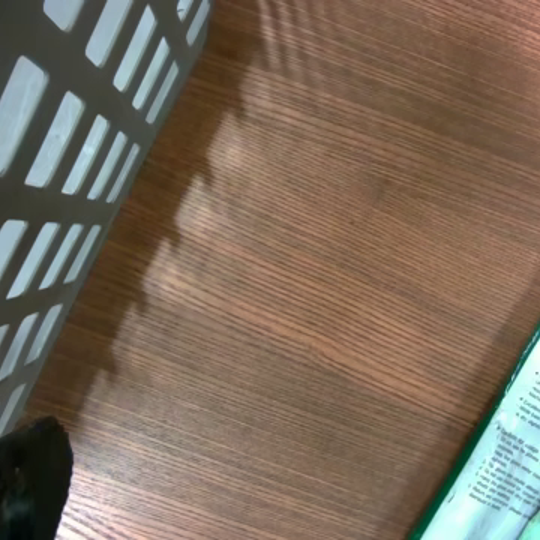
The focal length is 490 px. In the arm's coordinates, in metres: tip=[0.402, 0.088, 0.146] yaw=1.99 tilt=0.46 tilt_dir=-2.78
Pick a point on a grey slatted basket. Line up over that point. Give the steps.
Grey slatted basket: pixel (12, 92)
Going straight down, the gripper lands at: (315, 338)
Gap right in the image ≈ -0.073 m
Gap up in the image ≈ 0.076 m
Image right, in the arm's axes = (cos(yaw), sin(yaw)) = (cos(1.99), sin(1.99)) = (-0.407, 0.913)
Image up, in the arm's axes = (-sin(yaw), cos(yaw)) = (-0.913, -0.407)
Move = gap right × image right + gap up × image up = -0.073 × (-0.407, 0.913) + 0.076 × (-0.913, -0.407) = (-0.040, -0.098) m
Target = tip + move = (0.402, 0.088) + (-0.040, -0.098) = (0.362, -0.010) m
Length of the move = √((-0.040)² + (-0.098)²) = 0.106 m
Lined up to begin with (within 0.02 m)? 0.106 ≥ 0.02, so no
